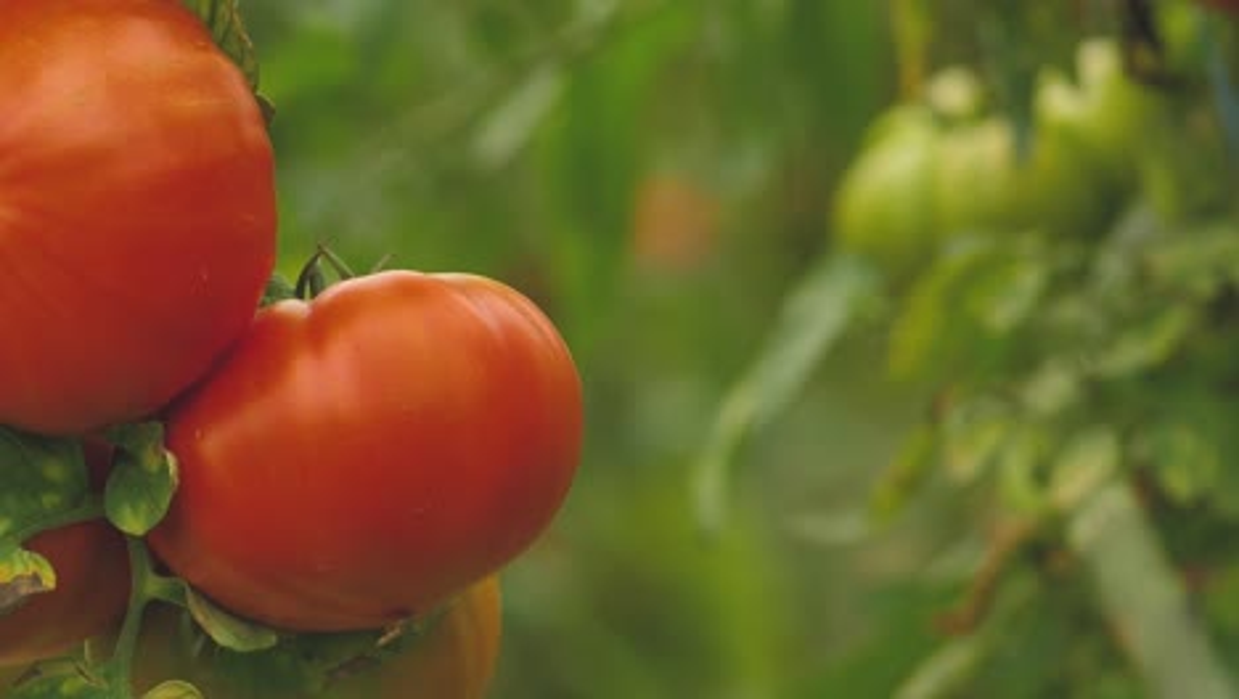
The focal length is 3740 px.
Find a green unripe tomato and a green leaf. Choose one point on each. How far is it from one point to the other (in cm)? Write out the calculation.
Green unripe tomato: pixel (890, 194), depth ≈ 120.7 cm
Green leaf: pixel (779, 372), depth ≈ 119.9 cm
Offset in the image plane ≈ 6.8 cm
Depth offset = 120.7 − 119.9 = 0.8 cm
Straight-line distance = √(offset in the image plane² + depth offset²) = √(6.8² + 0.8²) = 6.8 cm
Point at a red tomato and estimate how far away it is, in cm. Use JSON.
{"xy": [374, 454], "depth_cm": 72.9}
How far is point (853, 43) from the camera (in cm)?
125.3
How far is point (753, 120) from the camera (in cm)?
128.9
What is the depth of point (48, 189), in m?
0.718
